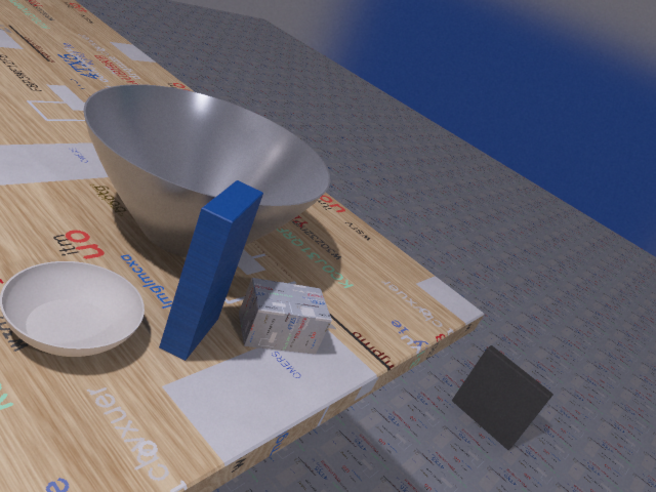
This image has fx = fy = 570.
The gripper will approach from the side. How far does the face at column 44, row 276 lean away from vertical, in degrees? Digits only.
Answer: 31
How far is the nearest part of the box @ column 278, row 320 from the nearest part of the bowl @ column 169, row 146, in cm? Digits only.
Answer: 4
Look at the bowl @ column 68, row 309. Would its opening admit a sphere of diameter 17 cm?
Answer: no
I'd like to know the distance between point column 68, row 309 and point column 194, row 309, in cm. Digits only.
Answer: 11
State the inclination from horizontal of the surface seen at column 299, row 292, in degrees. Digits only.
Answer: 0
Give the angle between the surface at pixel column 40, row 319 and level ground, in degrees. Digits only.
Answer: 0
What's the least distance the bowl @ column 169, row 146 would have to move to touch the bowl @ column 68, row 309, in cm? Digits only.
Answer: 6
